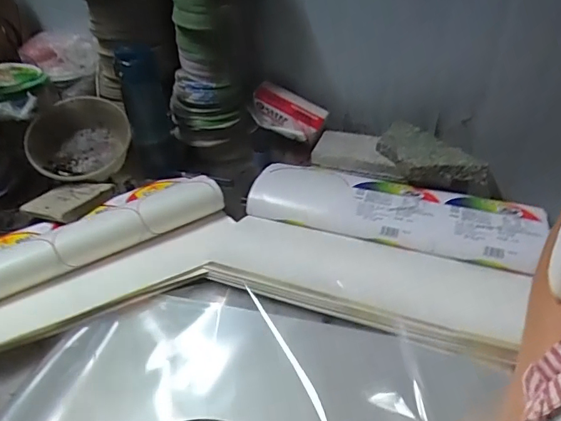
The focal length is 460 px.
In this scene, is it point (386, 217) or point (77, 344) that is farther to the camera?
point (386, 217)

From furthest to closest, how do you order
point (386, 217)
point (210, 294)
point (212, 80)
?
point (212, 80)
point (386, 217)
point (210, 294)

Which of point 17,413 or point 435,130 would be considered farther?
point 435,130

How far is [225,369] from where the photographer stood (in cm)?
59.9

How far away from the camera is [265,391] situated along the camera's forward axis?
587mm

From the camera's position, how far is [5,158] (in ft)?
2.835

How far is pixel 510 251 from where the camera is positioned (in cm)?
69.5

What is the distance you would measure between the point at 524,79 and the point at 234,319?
716 millimetres

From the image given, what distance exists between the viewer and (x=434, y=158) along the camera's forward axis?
2.611ft

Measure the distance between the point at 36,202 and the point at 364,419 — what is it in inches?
26.77

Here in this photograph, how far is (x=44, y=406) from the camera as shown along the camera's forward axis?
0.567 metres

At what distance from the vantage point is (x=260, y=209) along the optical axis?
2.702ft

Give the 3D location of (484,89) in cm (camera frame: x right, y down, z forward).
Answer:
(39.9, -23.7, 89.8)

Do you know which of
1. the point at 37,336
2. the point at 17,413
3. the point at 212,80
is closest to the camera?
the point at 17,413

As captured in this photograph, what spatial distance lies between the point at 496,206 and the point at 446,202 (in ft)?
0.282

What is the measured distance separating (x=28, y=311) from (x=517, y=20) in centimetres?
94.4

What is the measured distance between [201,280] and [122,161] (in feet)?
1.500

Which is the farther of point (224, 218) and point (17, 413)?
point (224, 218)

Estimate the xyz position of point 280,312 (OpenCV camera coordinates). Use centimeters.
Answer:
(0.0, 14.5, 65.3)

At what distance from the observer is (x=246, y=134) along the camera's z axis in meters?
0.978

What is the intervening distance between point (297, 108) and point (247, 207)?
27.3 cm

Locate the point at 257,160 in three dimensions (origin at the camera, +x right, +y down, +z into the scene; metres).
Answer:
(-0.050, -0.108, 0.981)

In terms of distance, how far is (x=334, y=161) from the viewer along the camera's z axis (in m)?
0.892
